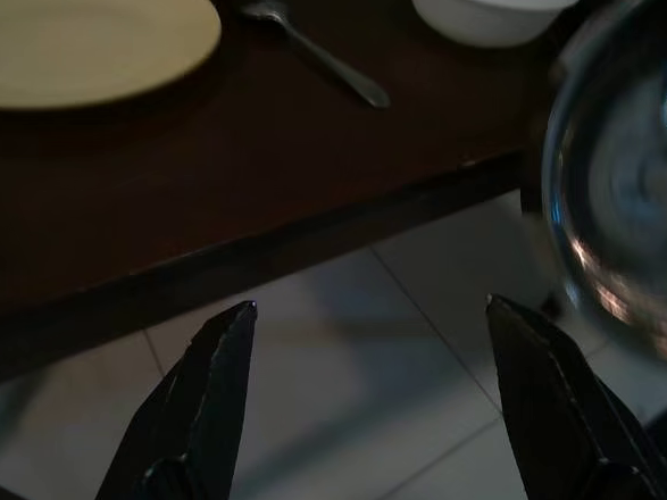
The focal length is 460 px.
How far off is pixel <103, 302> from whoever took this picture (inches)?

8.4 in.

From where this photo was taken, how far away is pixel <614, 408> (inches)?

2.8 in.

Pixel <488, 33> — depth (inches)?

15.0 in.

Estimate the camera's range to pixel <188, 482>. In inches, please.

2.6 in.

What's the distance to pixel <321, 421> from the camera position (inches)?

34.1 in.

